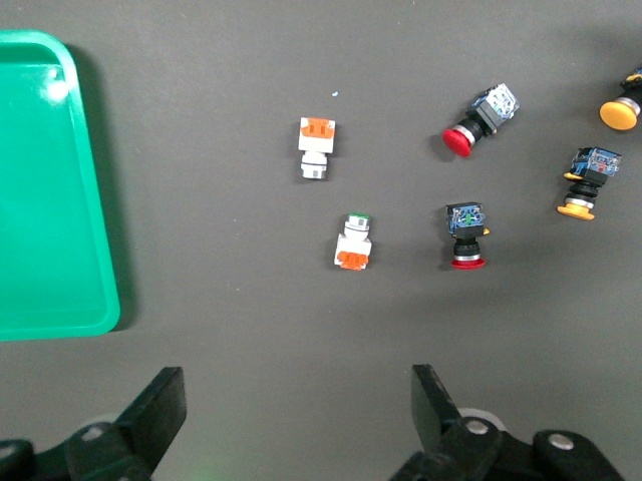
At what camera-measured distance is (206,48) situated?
0.414m

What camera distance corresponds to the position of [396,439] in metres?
0.541

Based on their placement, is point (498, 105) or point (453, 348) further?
point (453, 348)

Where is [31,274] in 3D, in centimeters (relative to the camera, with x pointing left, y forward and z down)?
(35.5, 46.8, 3.6)

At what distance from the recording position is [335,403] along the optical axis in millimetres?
524

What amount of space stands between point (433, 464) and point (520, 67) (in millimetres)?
463

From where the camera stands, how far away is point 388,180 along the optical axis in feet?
1.490

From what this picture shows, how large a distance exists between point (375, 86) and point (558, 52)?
20.4 centimetres

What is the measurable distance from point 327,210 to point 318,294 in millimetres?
105

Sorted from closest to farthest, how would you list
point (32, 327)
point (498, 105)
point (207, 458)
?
point (498, 105), point (32, 327), point (207, 458)

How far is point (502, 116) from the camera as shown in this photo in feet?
1.346

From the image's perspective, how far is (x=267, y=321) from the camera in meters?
0.493

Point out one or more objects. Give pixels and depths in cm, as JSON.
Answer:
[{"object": "green tray", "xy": [45, 200], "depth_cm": 44.7}, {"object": "white buttons", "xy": [316, 147], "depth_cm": 41.5}]

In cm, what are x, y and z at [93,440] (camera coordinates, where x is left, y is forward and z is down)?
(6.1, 10.2, 5.2)

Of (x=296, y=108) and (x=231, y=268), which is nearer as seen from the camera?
(x=296, y=108)

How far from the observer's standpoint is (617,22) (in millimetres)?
418

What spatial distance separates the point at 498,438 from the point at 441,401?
0.021m

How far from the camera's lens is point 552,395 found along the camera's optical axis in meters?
0.530
